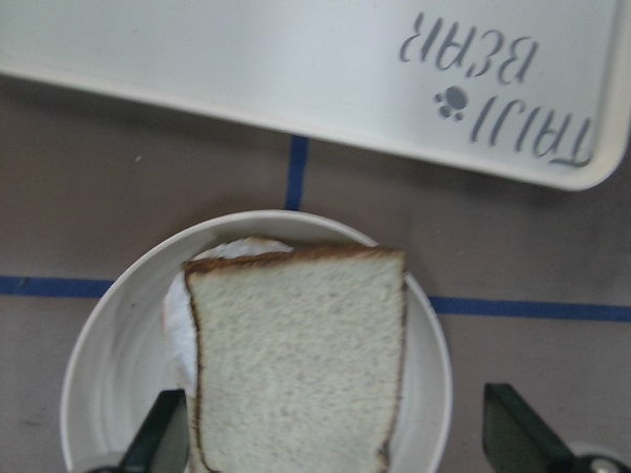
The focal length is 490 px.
[INFO] fingers-to-bread near (301, 327) vertical offset, tool frame (centimeters; use signs: + is down): -0.2
[INFO] the bread near (301, 327) ahead of fingertips along the gripper's pointing direction (centimeters): 6.8
[INFO] end effector lateral offset to the bread near (301, 327) (centimeters; count left as positive): +1.0
